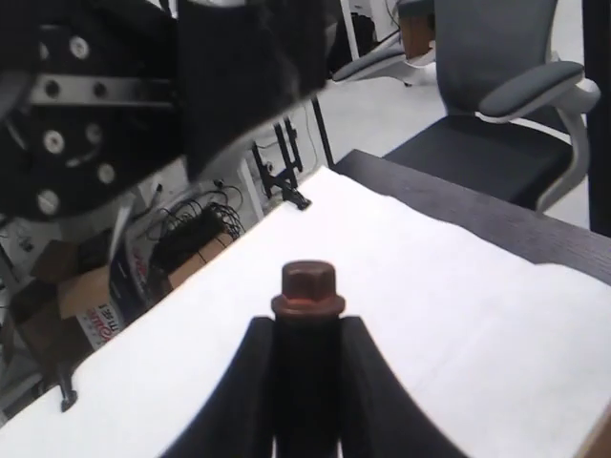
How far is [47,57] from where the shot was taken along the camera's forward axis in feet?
0.46

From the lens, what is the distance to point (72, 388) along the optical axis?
0.50 meters

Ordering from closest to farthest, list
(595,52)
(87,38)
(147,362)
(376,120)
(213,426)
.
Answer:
(213,426)
(87,38)
(147,362)
(595,52)
(376,120)

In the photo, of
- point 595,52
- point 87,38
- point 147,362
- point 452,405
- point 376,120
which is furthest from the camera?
point 376,120

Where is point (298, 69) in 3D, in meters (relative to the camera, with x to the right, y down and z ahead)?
(-0.003, -0.041, 0.138)

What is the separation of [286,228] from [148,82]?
468 mm

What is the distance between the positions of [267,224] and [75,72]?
1.657 feet

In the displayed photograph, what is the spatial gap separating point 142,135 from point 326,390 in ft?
0.35

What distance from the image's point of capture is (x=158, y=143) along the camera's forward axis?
0.17 metres

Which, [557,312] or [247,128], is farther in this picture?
[557,312]

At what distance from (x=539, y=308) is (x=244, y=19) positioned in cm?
35.2

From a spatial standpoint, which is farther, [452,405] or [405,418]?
[452,405]

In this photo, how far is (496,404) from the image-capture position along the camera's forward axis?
1.104 ft

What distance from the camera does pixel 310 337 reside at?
0.10 meters

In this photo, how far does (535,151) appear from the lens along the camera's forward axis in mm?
1019

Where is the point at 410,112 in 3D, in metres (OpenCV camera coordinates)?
(0.481, -0.458, 2.241)

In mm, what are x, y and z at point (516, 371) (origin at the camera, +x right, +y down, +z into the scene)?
(153, 120, 351)

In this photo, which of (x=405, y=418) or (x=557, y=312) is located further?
(x=557, y=312)

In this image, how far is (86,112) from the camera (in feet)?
0.49

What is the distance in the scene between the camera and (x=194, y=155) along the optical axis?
0.17m

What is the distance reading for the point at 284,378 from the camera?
104 mm

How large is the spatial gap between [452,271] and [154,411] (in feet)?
1.01

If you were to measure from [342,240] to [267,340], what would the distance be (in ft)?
1.49
